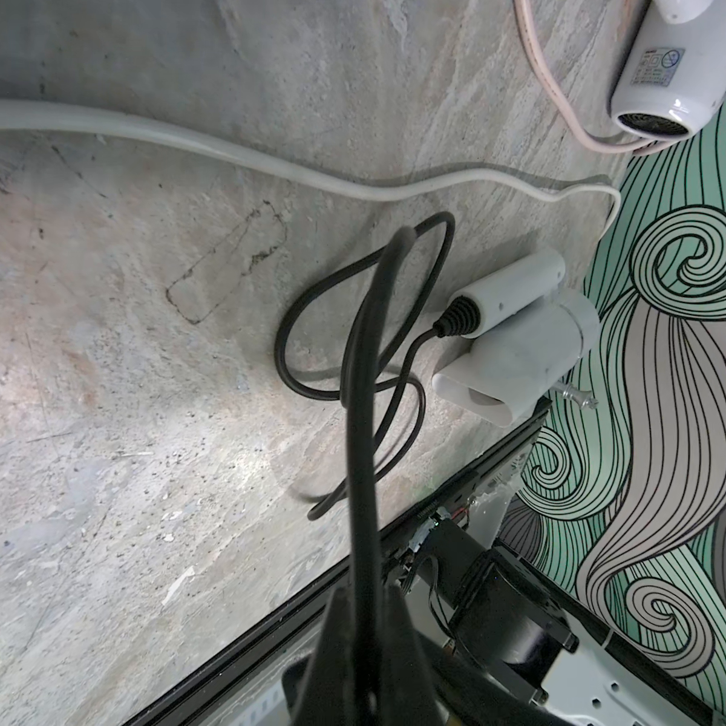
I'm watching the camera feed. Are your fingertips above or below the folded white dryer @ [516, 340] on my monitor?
below

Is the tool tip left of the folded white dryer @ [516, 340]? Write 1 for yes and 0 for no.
1

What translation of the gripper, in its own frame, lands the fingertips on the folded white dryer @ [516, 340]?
right: 4.5 inches, then down: 1.2 inches, then forward: 8.7 inches

